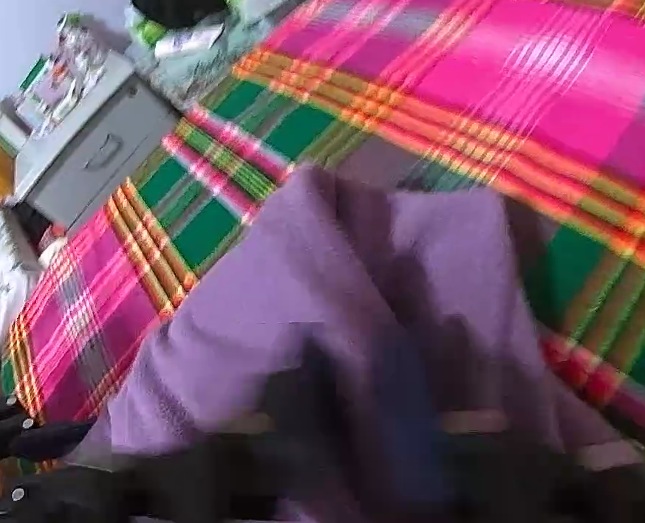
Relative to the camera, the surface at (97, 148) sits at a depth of 94 cm.
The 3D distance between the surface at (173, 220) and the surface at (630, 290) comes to 24 cm.
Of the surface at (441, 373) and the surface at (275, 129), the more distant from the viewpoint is the surface at (275, 129).
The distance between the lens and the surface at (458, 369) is 12 cm.
